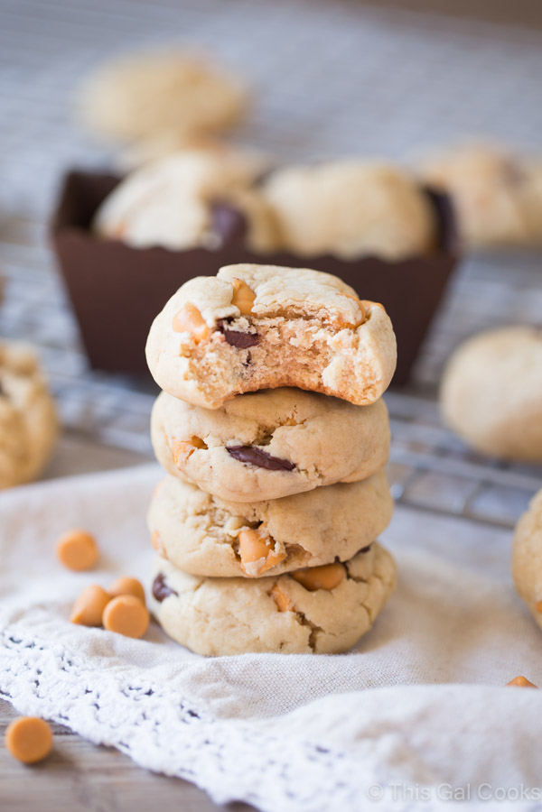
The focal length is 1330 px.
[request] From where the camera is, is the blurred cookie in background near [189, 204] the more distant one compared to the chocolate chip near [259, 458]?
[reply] yes
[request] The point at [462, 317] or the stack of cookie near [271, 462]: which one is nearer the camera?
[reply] the stack of cookie near [271, 462]
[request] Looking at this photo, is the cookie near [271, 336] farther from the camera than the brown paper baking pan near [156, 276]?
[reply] no
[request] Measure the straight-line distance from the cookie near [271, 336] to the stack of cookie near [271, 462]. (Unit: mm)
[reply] roughly 29 mm
